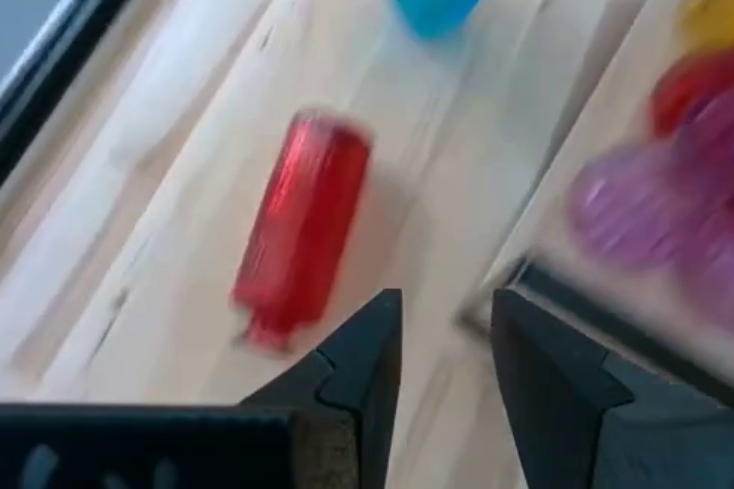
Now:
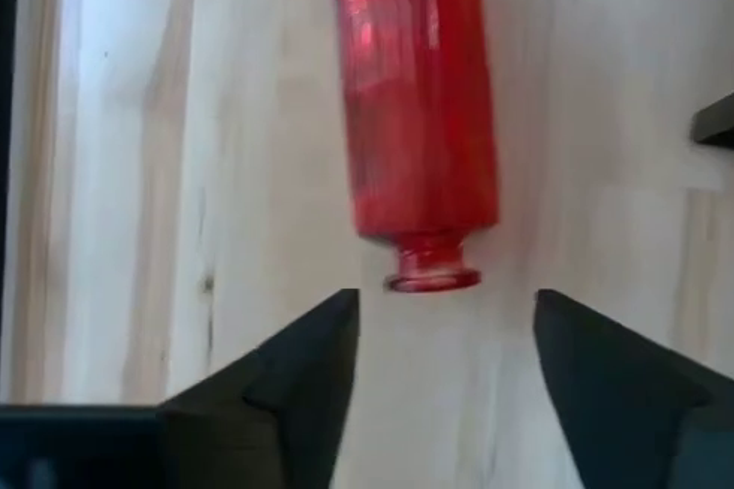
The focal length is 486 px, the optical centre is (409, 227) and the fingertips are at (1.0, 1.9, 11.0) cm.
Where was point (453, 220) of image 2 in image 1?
[291, 308]
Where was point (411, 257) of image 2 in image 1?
[258, 322]
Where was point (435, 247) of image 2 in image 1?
[269, 321]
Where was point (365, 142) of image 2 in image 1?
[261, 244]
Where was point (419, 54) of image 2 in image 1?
[310, 206]
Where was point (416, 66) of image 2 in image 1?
[306, 212]
